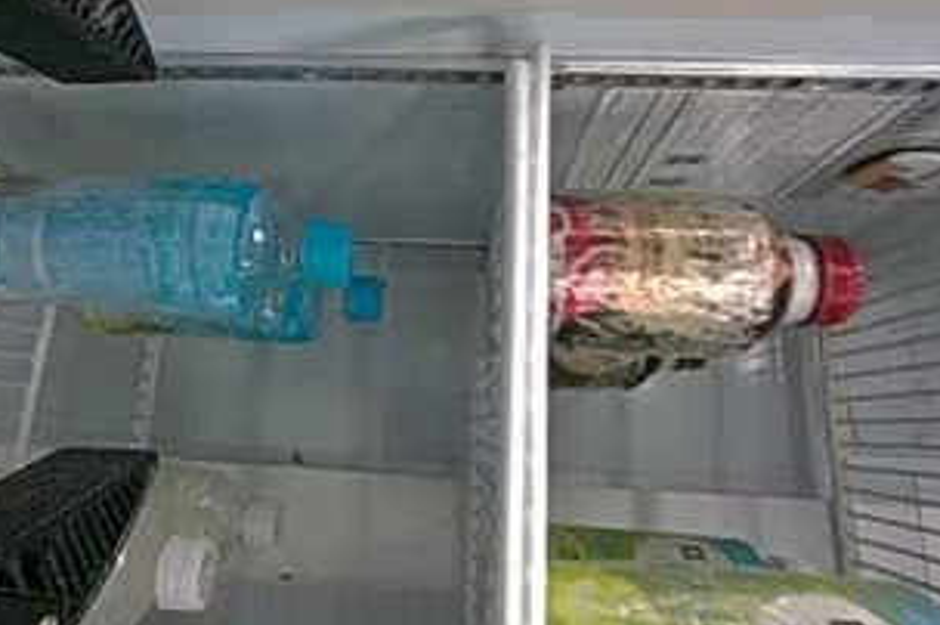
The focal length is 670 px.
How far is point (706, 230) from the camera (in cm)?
25.4
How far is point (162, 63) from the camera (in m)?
0.306
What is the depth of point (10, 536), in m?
0.123
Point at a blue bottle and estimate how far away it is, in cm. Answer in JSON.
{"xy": [187, 252], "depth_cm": 27.8}
